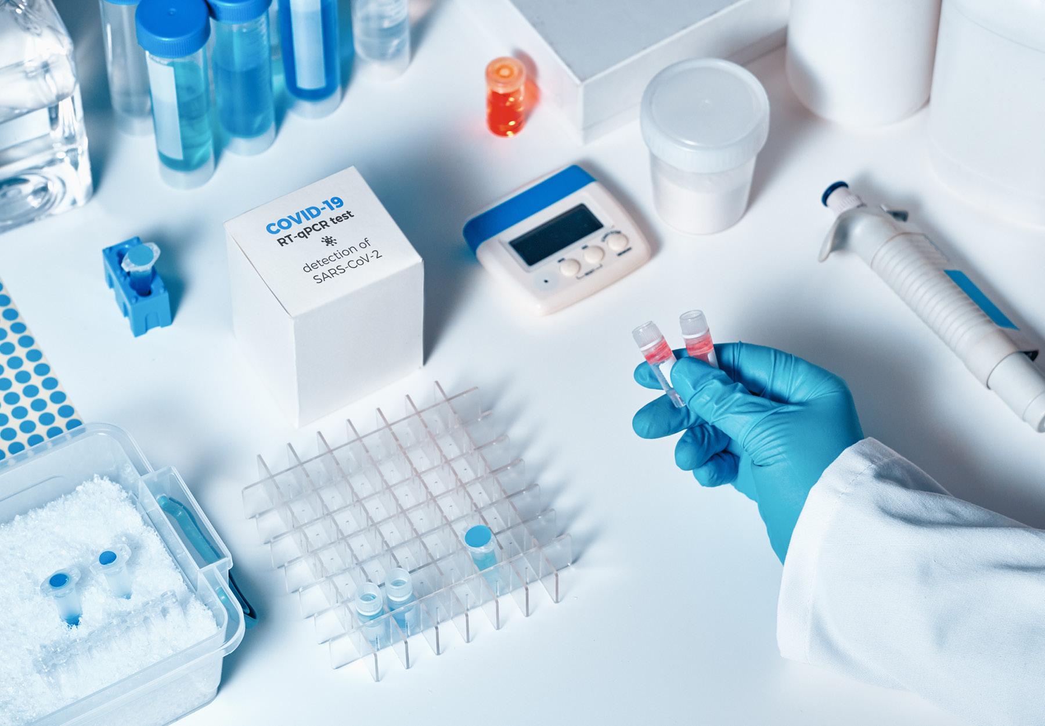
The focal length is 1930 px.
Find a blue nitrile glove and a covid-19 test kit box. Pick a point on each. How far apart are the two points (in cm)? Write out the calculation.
Blue nitrile glove: at (755, 427), depth ≈ 89.2 cm
Covid-19 test kit box: at (325, 294), depth ≈ 88.0 cm
Offset across the image ≈ 20.6 cm
Depth offset = 89.2 − 88.0 = 1.2 cm
Straight-line distance = √(offset across the image² + depth offset²) = √(20.6² + 1.2²) = 20.6 cm
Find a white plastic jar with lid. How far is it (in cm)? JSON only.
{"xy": [702, 142], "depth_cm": 94.8}
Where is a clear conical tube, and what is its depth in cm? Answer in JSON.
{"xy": [658, 358], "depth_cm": 89.8}
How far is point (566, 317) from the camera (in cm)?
97.5
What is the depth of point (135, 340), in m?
0.955
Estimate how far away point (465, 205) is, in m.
1.007
